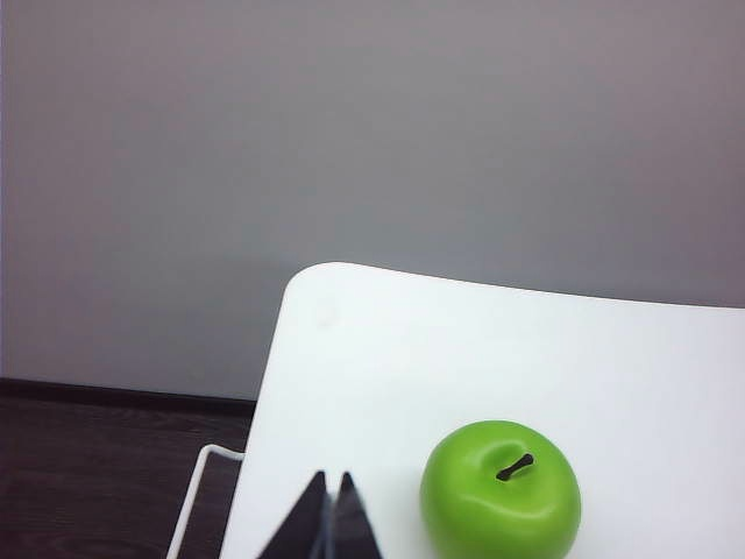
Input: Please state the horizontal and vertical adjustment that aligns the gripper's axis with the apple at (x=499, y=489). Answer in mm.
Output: You'd move 64 mm to the right and 129 mm down.
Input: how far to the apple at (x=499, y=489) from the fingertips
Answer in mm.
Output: About 179 mm from the apple at (x=499, y=489).
